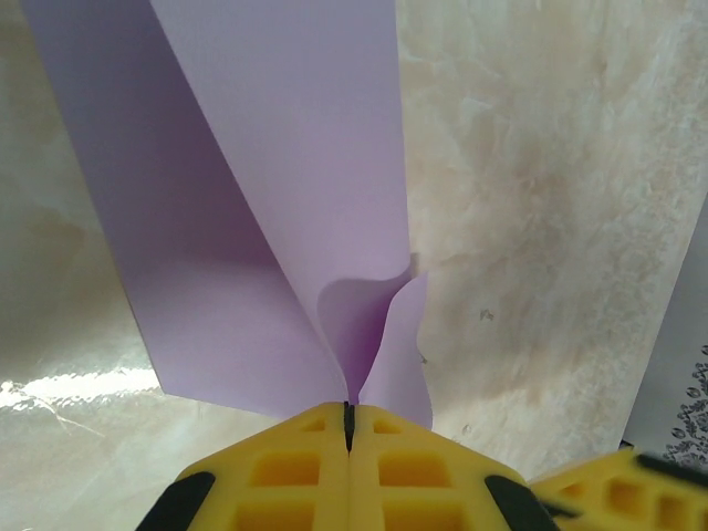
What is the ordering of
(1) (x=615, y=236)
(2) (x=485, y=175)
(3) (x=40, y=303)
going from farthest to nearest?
(1) (x=615, y=236) → (2) (x=485, y=175) → (3) (x=40, y=303)

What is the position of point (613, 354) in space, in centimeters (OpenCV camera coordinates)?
(25.7, 8.2, 41.6)

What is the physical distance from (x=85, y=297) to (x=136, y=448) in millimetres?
46

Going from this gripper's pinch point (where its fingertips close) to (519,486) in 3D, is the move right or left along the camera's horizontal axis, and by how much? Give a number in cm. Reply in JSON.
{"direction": "right", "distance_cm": 2.4}

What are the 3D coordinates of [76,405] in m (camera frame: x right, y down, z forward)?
(-0.066, 0.033, 0.105)

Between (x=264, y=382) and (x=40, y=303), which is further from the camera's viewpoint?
(x=264, y=382)

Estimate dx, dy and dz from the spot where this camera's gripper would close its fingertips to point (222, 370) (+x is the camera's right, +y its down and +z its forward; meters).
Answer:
(-0.038, -0.004, 0.036)

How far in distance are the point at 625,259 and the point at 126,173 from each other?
0.389m

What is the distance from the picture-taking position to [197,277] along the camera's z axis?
0.117 metres

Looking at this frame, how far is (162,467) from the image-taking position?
0.125 meters

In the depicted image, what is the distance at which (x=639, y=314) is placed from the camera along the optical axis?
0.444 meters

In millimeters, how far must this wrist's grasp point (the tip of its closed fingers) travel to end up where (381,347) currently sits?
84

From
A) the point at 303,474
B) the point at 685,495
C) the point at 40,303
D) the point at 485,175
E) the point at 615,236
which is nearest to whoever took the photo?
the point at 303,474

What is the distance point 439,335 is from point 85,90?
16.5 cm

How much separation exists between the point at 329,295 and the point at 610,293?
305mm

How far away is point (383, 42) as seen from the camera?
0.137 metres

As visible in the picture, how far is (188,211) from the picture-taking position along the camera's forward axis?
11.0cm

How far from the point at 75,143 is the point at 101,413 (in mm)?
66

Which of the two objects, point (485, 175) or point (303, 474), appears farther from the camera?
point (485, 175)

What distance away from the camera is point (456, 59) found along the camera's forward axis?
0.160 metres

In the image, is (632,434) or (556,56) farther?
(632,434)

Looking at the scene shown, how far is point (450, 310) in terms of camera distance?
20.3 cm

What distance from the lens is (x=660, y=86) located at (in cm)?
31.0

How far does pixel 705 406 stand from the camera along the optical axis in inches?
21.96

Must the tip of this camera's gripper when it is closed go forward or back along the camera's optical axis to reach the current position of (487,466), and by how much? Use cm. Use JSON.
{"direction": "back", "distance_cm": 2.8}

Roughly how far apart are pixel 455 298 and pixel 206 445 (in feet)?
0.408

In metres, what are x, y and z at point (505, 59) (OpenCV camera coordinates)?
(0.066, -0.088, 0.180)
